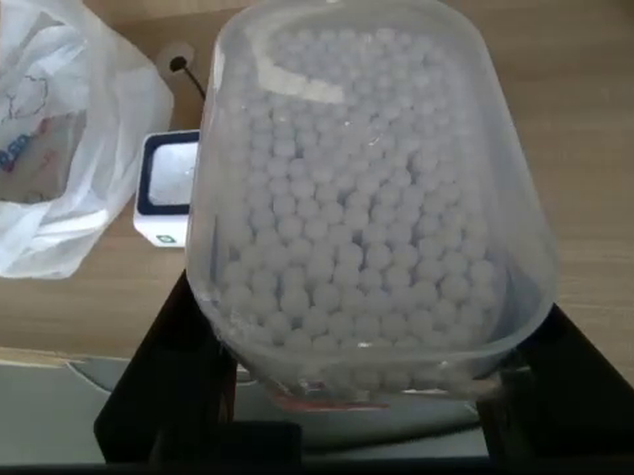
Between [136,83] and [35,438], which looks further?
[35,438]

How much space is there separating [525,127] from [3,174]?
64.4cm

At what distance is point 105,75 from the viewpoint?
0.49 metres

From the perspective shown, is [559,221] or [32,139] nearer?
[559,221]

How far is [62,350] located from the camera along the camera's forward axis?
1.534 feet

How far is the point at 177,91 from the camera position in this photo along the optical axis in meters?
0.57

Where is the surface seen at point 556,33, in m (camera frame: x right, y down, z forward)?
(0.280, -0.239, 0.506)

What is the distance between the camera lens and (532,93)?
1.579 feet

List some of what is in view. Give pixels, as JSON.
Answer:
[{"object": "cotton swab tub", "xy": [365, 198]}]

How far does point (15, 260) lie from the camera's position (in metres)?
0.45

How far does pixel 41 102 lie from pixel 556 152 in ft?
2.05

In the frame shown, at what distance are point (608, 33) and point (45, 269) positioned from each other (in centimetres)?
68.8

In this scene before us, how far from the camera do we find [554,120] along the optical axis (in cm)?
46.5

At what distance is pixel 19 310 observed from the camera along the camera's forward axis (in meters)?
0.50

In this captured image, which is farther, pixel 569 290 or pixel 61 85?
pixel 61 85

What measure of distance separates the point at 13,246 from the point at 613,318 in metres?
0.58

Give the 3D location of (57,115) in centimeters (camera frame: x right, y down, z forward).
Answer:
(-34.8, -16.4, 56.2)

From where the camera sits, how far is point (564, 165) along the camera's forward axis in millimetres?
443
